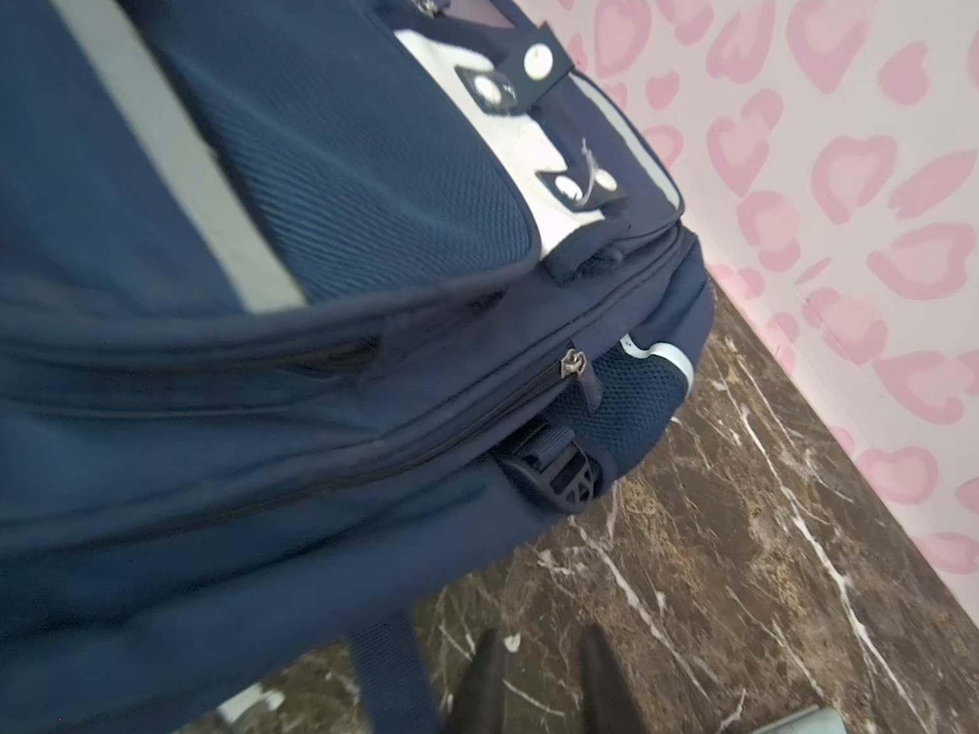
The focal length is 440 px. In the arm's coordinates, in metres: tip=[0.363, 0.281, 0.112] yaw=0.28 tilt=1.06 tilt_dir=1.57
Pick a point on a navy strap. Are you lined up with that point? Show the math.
Navy strap: at (386, 659)
Spot straight below the gripper: (418, 635)
Gap right in the image ≈ -0.012 m
Gap up in the image ≈ -0.008 m
Image right, in the arm's axes = (cos(yaw), sin(yaw)) = (cos(0.28), sin(0.28)) = (0.961, 0.276)
Image up, in the arm's axes = (-sin(yaw), cos(yaw)) = (-0.276, 0.961)
Move = gap right * image right + gap up * image up = -0.012 * (0.961, 0.276) + (-0.008) * (-0.276, 0.961) = (-0.009, -0.011) m
Target = tip + move = (0.363, 0.281) + (-0.009, -0.011) = (0.354, 0.270) m
Distance to move = sqrt((-0.009)^2 + (-0.011)^2) = 0.014 m
Lined up (within 0.02 m)? 0.014 < 0.02, so yes
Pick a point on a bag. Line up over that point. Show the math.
Bag: at (318, 297)
Spot straight below the gripper: (418, 635)
Gap right in the image ≈ -0.057 m
Gap up in the image ≈ 0.053 m
Image right, in the arm's axes = (cos(yaw), sin(yaw)) = (cos(0.28), sin(0.28)) = (0.961, 0.276)
Image up, in the arm's axes = (-sin(yaw), cos(yaw)) = (-0.276, 0.961)
Move = gap right * image right + gap up * image up = -0.057 * (0.961, 0.276) + 0.053 * (-0.276, 0.961) = (-0.069, 0.035) m
Target = tip + move = (0.363, 0.281) + (-0.069, 0.035) = (0.294, 0.316) m
Distance to move = sqrt((-0.069)^2 + 0.035^2) = 0.077 m
Lined up to begin with (within 0.02 m)? 0.077 >= 0.02, so no
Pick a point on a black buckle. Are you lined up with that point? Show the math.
Black buckle: at (554, 482)
Spot straight below the gripper: (418, 635)
Gap right in the image ≈ 0.023 m
Gap up in the image ≈ 0.041 m
Image right, in the arm's axes = (cos(yaw), sin(yaw)) = (cos(0.28), sin(0.28)) = (0.961, 0.276)
Image up, in the arm's axes = (-sin(yaw), cos(yaw)) = (-0.276, 0.961)
Move = gap right * image right + gap up * image up = 0.023 * (0.961, 0.276) + 0.041 * (-0.276, 0.961) = (0.011, 0.046) m
Target = tip + move = (0.363, 0.281) + (0.011, 0.046) = (0.374, 0.327) m
Distance to move = sqrt(0.011^2 + 0.046^2) = 0.047 m
Lined up (within 0.02 m)? 0.047 >= 0.02, so no
